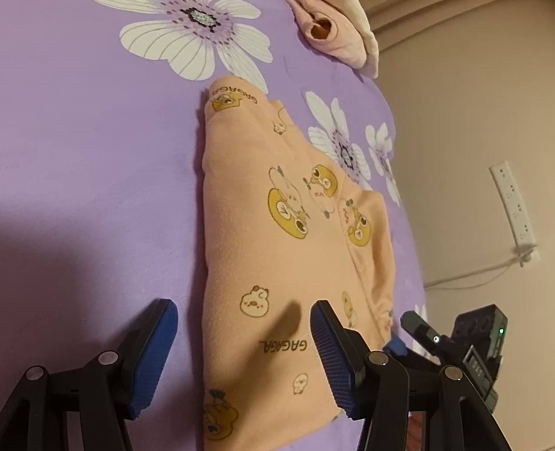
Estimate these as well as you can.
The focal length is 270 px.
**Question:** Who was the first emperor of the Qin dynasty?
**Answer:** Qin Shi Huang was the first emperor of the Qin dynasty.

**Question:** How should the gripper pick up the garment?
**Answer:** Pinch the fabric gently

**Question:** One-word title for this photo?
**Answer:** Laundry

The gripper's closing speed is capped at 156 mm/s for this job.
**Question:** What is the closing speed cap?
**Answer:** The closing speed is capped at 156 mm/s.

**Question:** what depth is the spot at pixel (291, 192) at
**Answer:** Approximately 6.7 inches.

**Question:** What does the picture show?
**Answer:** A folded peach garment with cartoon prints lies on a purple floral cover, with black gripper fingers in front of it.

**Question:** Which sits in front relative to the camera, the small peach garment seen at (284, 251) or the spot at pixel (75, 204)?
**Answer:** That's the spot at pixel (75, 204).

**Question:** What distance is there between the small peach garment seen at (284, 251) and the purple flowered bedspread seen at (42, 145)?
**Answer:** approx 5.1 inches

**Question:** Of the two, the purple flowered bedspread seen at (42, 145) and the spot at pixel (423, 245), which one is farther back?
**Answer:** I'd go with the spot at pixel (423, 245).

